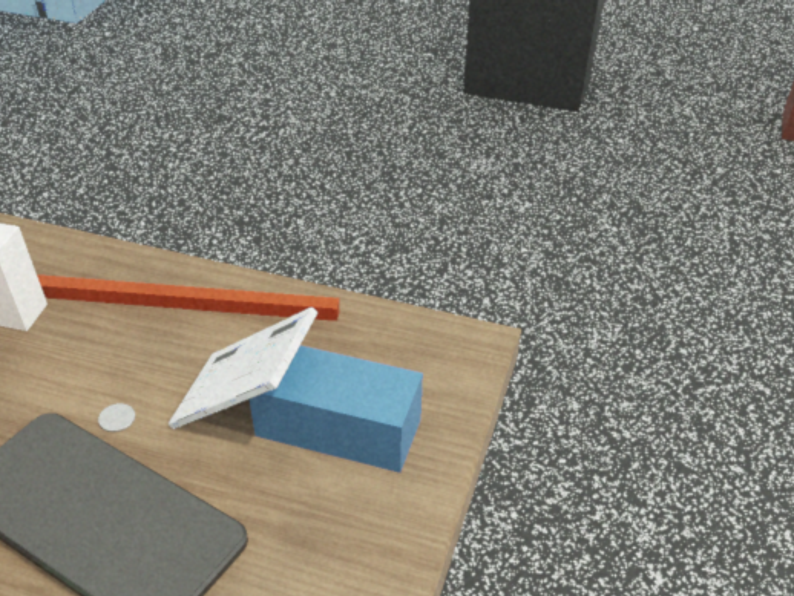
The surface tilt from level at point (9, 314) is 90 degrees.
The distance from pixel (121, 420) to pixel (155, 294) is 9.8 cm.
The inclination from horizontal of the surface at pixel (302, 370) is 0 degrees.
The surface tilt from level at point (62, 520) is 0 degrees.
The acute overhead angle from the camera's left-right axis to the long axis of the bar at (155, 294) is 6 degrees.
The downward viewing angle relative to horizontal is 42 degrees.
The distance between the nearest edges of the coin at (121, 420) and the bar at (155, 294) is 8.5 cm.
